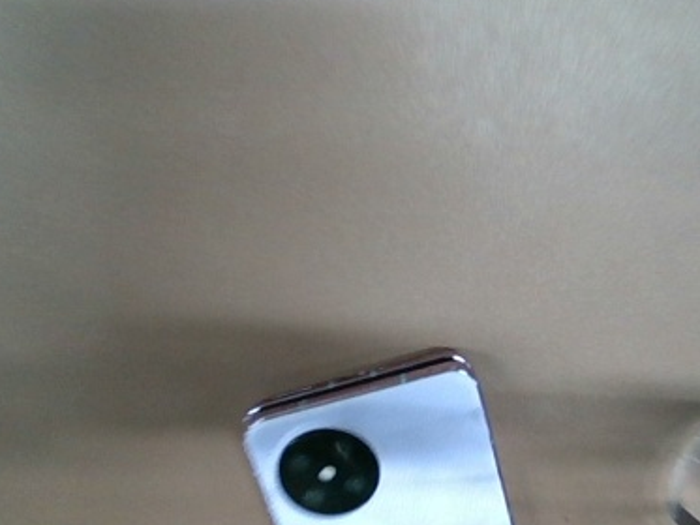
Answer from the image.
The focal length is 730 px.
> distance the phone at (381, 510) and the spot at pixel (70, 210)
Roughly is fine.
13 cm or so.
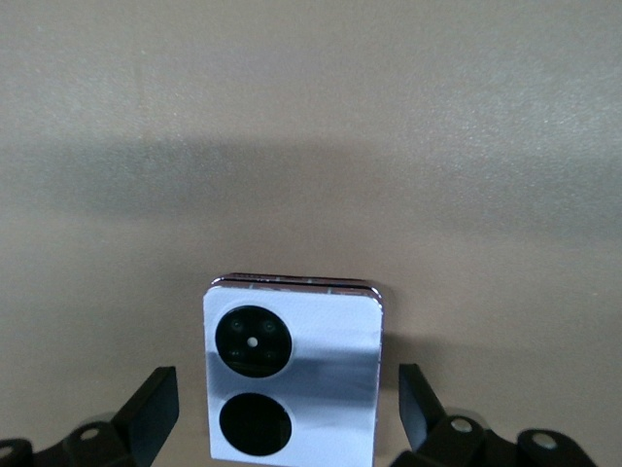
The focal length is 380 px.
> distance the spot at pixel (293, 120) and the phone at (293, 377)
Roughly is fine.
10 cm or so.
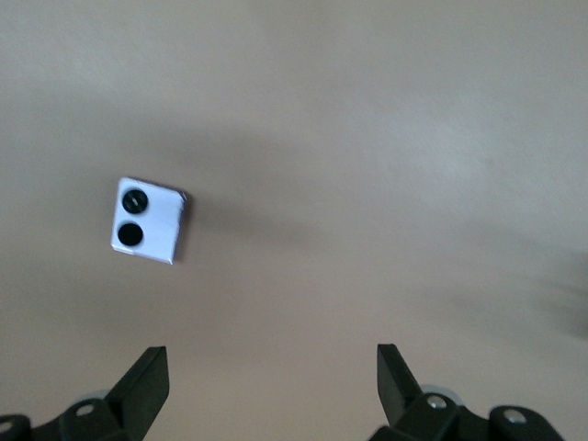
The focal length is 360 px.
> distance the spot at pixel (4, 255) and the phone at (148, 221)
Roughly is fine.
21 cm or so.
